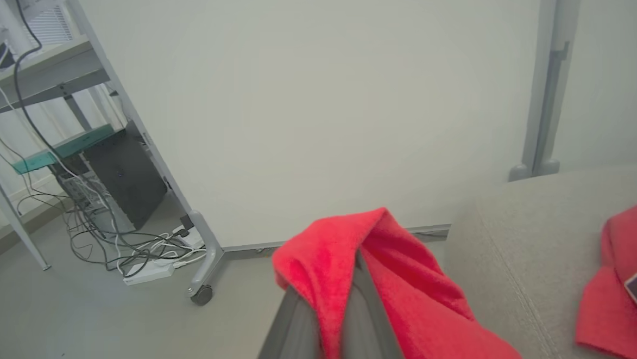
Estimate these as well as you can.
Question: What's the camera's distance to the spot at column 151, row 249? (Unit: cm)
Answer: 114.0 cm

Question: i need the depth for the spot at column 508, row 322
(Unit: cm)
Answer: 25.9 cm

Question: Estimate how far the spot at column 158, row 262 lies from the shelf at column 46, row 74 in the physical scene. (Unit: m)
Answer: 0.721 m

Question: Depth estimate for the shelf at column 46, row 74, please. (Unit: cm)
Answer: 82.8 cm

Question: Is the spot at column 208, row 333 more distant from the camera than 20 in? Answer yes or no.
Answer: yes

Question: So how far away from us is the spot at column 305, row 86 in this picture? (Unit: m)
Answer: 0.623 m

